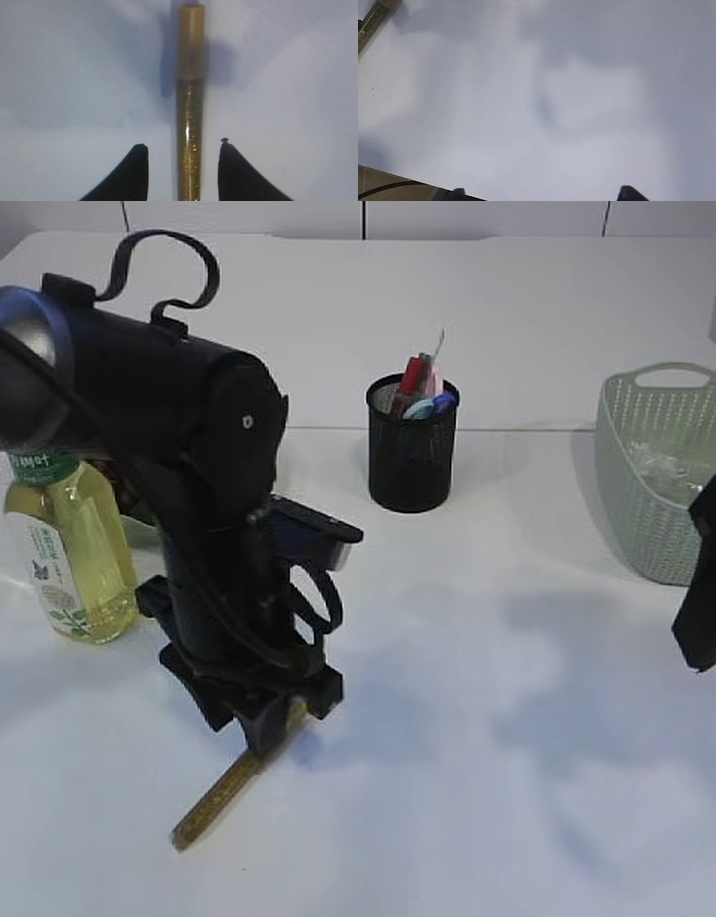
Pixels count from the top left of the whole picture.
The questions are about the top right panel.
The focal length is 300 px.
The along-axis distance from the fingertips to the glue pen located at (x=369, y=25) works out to 24.7 cm.
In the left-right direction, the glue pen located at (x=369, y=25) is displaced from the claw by 17.8 cm to the left.
